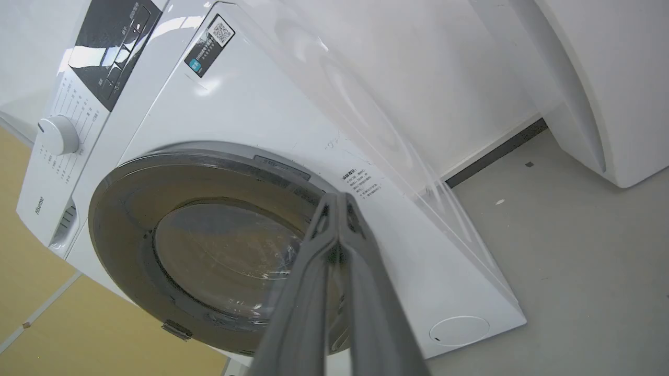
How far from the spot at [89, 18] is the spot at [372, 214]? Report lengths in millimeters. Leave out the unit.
427
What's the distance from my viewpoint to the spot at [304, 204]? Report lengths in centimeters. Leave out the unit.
31.6
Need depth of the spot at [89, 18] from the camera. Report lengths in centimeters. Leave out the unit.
28.8
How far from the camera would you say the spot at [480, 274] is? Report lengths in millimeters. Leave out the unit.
414
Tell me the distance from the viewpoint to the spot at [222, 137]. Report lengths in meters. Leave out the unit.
0.325
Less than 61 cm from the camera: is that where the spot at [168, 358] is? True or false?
false
